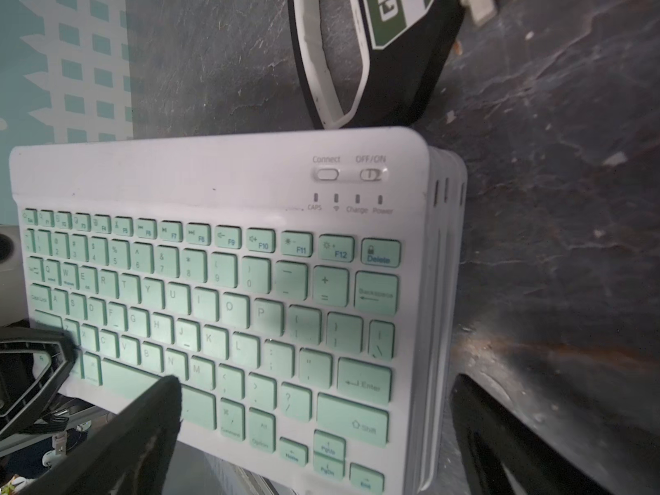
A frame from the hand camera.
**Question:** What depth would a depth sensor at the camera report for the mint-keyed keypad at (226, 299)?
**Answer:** That's 12.2 centimetres.

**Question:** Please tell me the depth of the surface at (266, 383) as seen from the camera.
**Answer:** Roughly 11.9 centimetres from the viewpoint.

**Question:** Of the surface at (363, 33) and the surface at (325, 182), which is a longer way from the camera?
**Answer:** Farther: the surface at (363, 33)

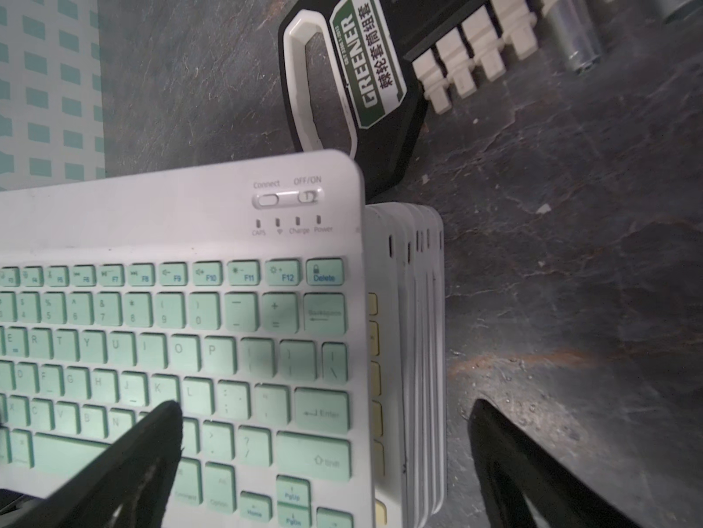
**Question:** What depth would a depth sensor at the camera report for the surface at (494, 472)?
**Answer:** That's 8.9 centimetres.

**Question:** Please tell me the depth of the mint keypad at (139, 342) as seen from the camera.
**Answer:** Roughly 12.0 centimetres from the viewpoint.

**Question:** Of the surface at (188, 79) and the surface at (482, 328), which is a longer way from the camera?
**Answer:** Farther: the surface at (188, 79)

